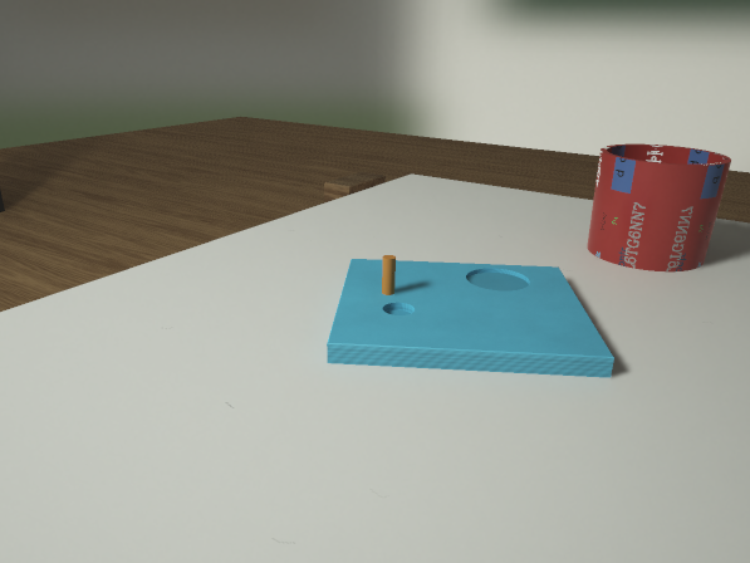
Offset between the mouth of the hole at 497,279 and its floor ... 0.3 centimeters
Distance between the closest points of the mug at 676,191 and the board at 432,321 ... 7.1 centimeters
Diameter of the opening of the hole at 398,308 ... 1.9 centimeters
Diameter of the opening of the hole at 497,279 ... 4.2 centimeters
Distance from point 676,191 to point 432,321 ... 22.6 centimeters
